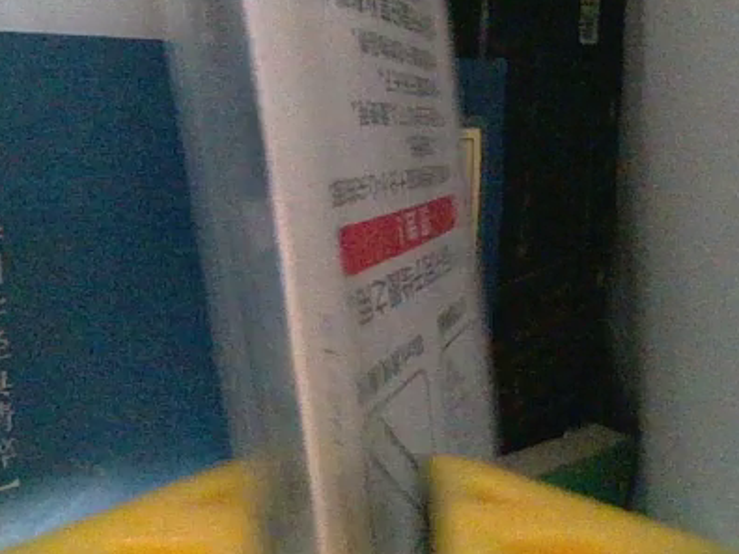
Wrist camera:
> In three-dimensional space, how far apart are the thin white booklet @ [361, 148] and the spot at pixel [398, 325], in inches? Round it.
1 inch.
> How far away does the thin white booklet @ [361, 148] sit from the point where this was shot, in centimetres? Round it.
10 centimetres.
